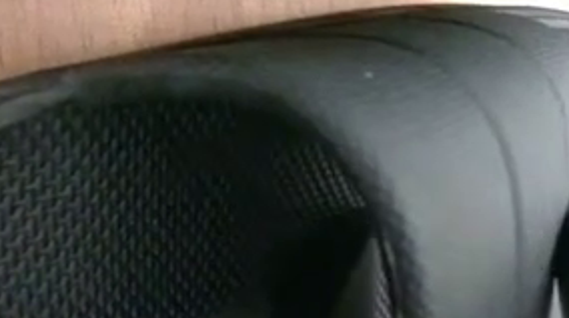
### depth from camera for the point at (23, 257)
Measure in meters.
0.097

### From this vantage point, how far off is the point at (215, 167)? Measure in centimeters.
10.1

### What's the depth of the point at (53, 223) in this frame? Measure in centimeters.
9.8

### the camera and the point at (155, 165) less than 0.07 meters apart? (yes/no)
no

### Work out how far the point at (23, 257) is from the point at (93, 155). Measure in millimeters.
17

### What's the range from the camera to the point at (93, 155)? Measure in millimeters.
97

